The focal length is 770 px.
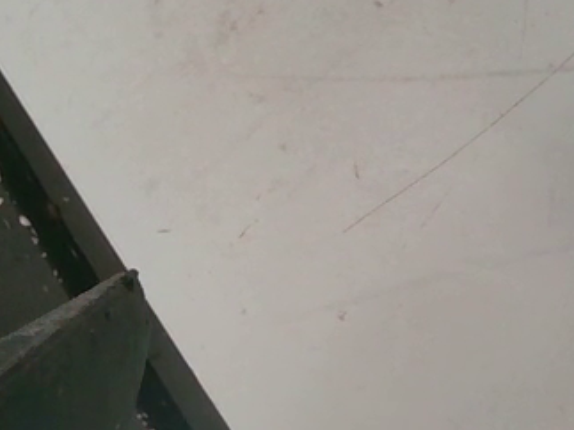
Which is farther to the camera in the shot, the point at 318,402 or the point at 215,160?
the point at 215,160

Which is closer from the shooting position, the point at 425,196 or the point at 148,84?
the point at 425,196

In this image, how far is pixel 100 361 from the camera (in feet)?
0.409

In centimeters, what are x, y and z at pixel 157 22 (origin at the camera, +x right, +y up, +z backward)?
(-6.1, 9.3, -37.5)

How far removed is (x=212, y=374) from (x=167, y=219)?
0.074 meters

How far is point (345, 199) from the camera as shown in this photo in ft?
1.107

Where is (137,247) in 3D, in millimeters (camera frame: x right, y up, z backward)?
(-68, -15, -368)

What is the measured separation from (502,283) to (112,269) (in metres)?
0.182

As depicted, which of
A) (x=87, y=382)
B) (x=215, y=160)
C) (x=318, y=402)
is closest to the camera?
(x=87, y=382)

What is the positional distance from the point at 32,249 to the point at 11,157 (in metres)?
0.050

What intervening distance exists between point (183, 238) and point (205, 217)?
0.014 m

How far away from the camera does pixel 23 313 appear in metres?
0.381

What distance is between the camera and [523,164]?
1.029 ft

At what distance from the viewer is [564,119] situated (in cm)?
31.0

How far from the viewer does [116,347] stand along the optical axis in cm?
13.2

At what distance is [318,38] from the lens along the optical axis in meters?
0.348

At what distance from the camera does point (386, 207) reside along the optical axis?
0.331 meters
